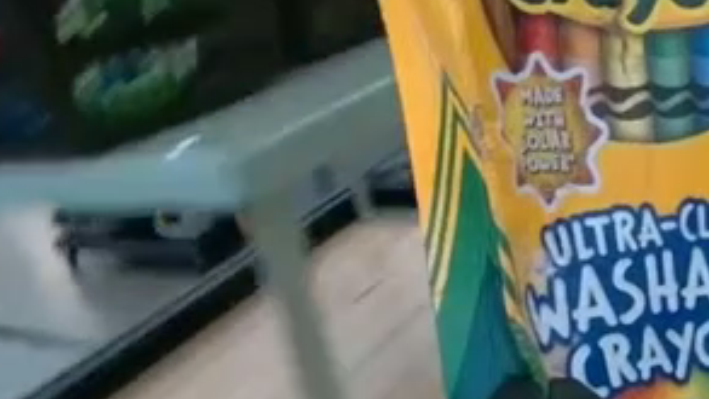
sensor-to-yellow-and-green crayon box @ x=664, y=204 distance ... 11.8 centimeters
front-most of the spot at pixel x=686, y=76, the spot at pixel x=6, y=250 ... the spot at pixel x=686, y=76
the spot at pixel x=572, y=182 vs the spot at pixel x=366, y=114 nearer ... the spot at pixel x=572, y=182
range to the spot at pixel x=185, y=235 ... 289.1 centimeters
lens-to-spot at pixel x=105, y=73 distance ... 22.9 centimeters
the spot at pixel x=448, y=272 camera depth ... 11.1 centimeters
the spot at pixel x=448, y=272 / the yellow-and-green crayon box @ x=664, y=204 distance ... 3.7 centimeters
